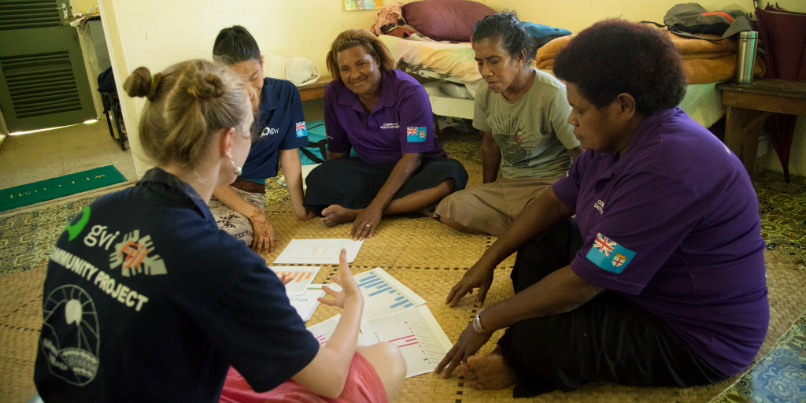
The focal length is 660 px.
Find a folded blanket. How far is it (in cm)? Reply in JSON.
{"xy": [690, 51], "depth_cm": 246.9}
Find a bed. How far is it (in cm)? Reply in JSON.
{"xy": [468, 78], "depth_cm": 309.2}
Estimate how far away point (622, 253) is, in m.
1.377
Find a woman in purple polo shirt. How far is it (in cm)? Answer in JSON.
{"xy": [624, 242], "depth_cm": 137.1}
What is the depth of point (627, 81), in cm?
138.7
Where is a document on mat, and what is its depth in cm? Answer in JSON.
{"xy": [318, 252], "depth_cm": 231.0}
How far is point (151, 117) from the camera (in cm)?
118.0
